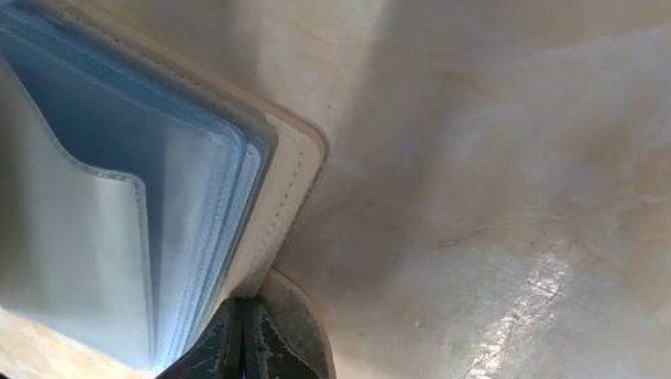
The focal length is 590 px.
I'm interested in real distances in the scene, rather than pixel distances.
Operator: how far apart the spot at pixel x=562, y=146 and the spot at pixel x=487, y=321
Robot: 43 mm
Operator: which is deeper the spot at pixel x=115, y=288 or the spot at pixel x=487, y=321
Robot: the spot at pixel x=115, y=288
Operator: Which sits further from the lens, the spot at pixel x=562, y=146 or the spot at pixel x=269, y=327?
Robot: the spot at pixel x=269, y=327
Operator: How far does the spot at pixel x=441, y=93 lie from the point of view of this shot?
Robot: 97 mm
